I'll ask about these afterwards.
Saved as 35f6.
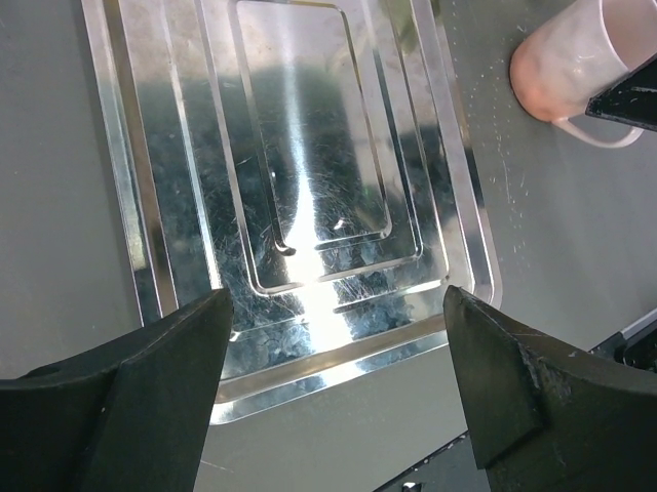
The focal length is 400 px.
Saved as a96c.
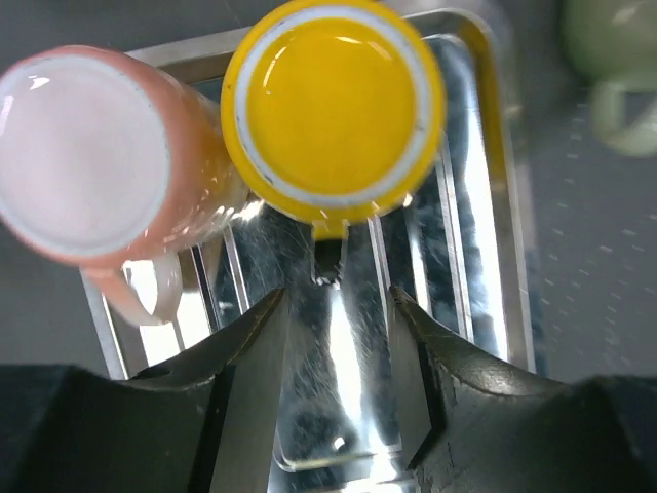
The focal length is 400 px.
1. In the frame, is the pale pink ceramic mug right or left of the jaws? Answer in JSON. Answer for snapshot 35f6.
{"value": "right"}
